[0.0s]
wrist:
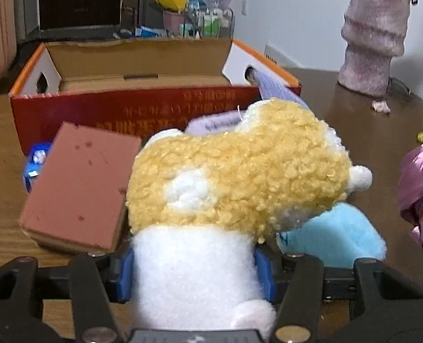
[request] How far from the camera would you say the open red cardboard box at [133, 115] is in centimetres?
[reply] 33.2 cm
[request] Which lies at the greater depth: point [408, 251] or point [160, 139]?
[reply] Point [408, 251]
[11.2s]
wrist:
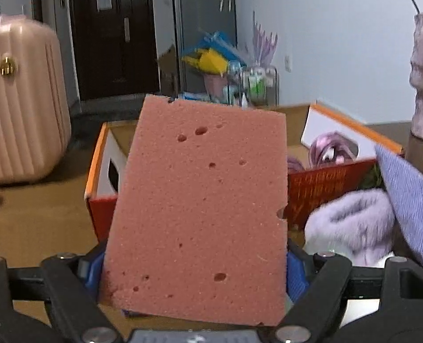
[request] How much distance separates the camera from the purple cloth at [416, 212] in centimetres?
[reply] 22.7 cm
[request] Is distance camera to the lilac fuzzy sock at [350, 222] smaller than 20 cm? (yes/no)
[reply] No
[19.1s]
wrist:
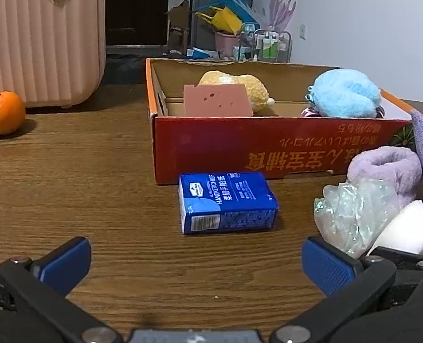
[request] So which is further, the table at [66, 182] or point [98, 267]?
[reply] The table at [66, 182]
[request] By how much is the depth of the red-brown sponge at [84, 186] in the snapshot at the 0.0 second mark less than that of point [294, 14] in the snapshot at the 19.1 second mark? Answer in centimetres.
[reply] 163.6 cm
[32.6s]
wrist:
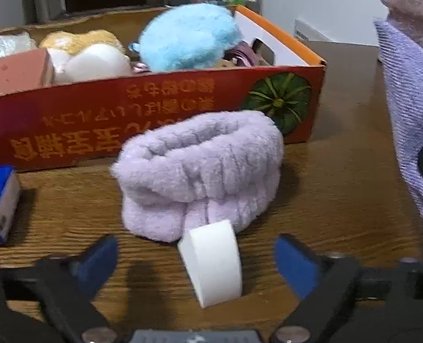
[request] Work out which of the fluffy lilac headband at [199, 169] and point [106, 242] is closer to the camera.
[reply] Point [106, 242]
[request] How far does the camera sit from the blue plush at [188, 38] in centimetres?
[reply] 23.4 cm
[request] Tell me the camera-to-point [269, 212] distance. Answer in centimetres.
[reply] 21.0 cm
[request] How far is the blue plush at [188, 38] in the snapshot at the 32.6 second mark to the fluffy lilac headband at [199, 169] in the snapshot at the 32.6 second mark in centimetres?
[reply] 12.1 cm
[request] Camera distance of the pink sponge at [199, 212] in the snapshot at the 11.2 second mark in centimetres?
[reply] 12.6 cm
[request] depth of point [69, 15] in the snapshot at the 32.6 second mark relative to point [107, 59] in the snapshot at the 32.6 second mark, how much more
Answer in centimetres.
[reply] 366.3 cm
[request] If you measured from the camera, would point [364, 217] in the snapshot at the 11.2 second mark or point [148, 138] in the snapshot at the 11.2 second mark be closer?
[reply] Point [148, 138] in the snapshot at the 11.2 second mark
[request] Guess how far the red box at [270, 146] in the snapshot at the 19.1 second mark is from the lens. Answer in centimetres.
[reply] 30.9 cm
